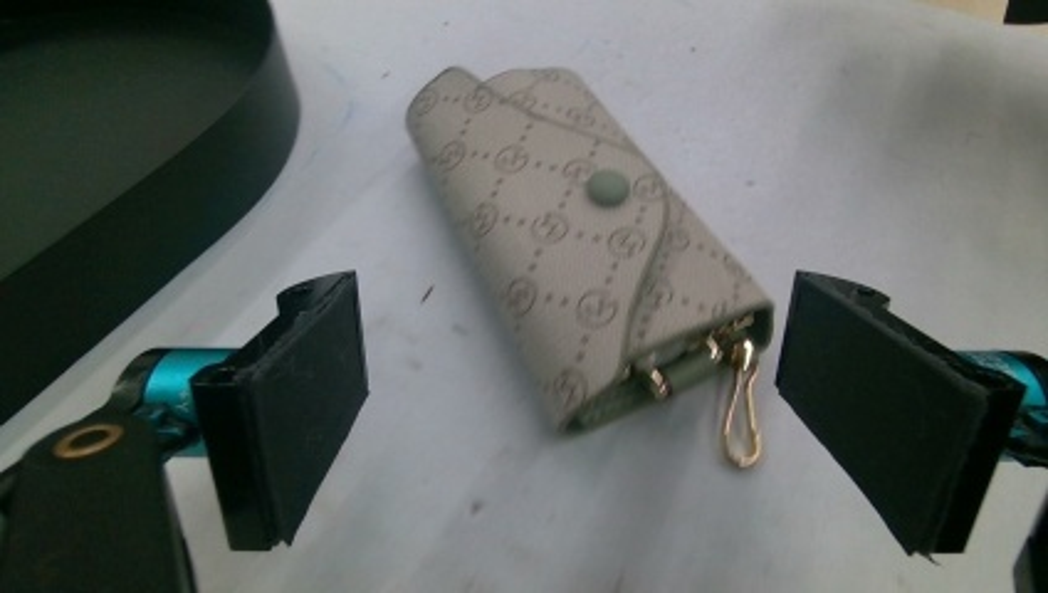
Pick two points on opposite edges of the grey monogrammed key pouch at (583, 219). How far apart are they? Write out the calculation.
Physical size ≈ 5.0 cm
Edge pixels: (479, 274), (662, 179)
Size in the image = sqrt((662 - 479)^2 + (274 - 179)^2) = 206 px
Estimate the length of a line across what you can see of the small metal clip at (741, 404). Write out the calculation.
Physical size ≈ 3.0 cm
Edge pixels: (741, 342), (741, 468)
Size in the image = 468 - 342 = 126 px
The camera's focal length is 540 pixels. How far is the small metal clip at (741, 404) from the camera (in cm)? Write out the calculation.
Distance from the camera = focal length * physical size / size in the image = 540 * 3.0 / 126 = 12.9 cm
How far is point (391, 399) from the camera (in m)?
0.13
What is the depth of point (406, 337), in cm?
14.0
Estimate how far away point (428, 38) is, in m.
0.22
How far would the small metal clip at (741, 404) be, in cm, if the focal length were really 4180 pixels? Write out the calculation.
Distance from the camera = focal length * physical size / size in the image = 4180 * 3.0 / 126 = 99.5 cm
